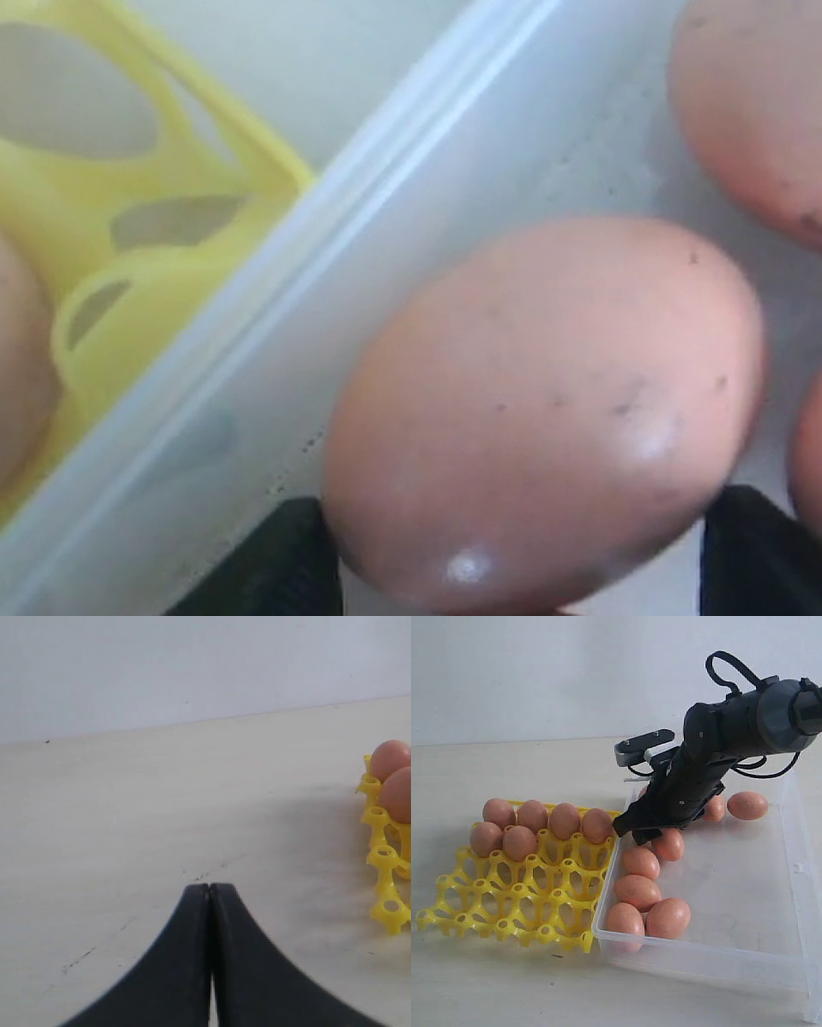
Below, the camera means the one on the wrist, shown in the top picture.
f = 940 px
Input: State the up/down offset of the yellow tray at pixel (206, 166) from the gripper's pointing line in the end effector's frame. Reply in plain English.
Output: Approximately 4.4 cm up.
Input: Looking at this frame, should the TCP go left to align with the yellow tray at pixel (206, 166)? Return a boolean.
Output: true
Input: Could you estimate how far the yellow tray at pixel (206, 166) is from the camera? Reply in plain English.
Output: It's roughly 13.5 cm from the lens.
